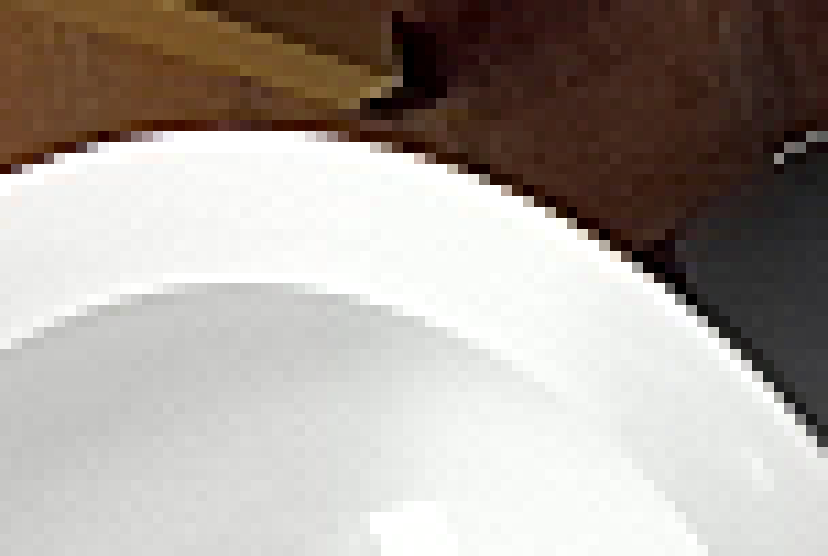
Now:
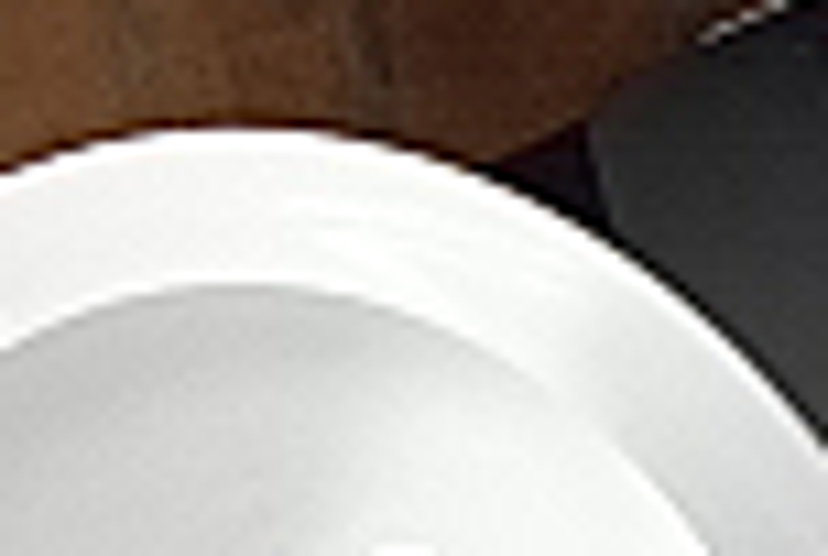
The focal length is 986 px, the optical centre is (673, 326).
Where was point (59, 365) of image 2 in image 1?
moved
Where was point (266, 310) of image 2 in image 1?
moved
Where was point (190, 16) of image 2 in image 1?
hidden
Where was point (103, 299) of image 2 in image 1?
moved
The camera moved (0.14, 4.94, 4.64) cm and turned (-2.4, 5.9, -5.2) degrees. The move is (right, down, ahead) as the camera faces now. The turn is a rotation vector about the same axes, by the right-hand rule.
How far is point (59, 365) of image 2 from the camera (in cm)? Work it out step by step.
In image 1: it moved, so can't triangulate
Depth ≈ 16.9 cm
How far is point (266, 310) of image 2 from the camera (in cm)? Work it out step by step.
In image 1: it moved, so can't triangulate
Depth ≈ 16.9 cm
